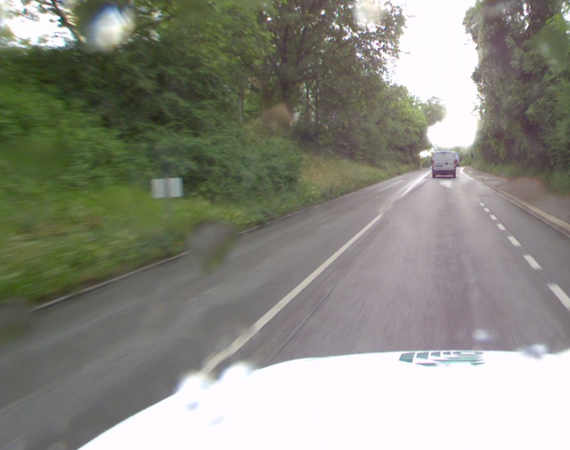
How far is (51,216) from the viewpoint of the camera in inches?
440

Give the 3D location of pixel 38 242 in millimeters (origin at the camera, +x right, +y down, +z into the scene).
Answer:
(-3272, 170, 8707)

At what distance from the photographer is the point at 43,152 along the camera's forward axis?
13137mm

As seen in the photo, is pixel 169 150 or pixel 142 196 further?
pixel 169 150

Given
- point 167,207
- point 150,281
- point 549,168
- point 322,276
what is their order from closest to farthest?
point 322,276
point 150,281
point 167,207
point 549,168

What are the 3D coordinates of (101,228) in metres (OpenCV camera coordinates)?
(-3.02, -0.01, 10.49)

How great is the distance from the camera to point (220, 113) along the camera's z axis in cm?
2108

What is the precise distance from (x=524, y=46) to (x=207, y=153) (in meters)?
14.1

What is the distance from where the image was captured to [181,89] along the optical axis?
1826cm

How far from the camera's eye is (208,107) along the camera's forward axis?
708 inches

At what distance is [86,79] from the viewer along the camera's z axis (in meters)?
16.3

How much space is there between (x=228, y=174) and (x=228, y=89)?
18.2 feet

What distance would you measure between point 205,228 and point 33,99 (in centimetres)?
548

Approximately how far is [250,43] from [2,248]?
546 inches

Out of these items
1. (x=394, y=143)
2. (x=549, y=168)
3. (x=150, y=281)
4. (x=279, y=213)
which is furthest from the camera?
(x=394, y=143)

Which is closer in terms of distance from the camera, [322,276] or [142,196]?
[322,276]

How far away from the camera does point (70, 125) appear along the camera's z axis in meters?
14.7

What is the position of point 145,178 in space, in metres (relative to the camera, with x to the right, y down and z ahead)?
(-3.28, -1.24, 14.53)

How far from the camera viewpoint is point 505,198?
724 inches

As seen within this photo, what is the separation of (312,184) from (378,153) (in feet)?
98.5

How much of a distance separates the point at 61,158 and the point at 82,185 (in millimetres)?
705

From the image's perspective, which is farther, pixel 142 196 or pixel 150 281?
pixel 142 196

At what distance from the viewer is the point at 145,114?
694 inches
